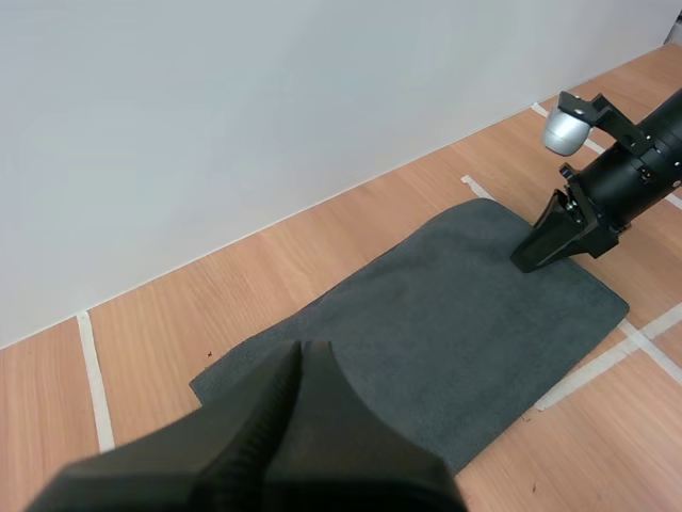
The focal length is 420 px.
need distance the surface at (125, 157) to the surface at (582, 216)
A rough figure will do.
37 cm

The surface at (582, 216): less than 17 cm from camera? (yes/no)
no

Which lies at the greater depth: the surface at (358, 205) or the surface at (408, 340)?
the surface at (358, 205)

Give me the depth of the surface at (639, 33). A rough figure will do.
57 cm

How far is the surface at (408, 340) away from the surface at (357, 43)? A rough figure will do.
27 cm

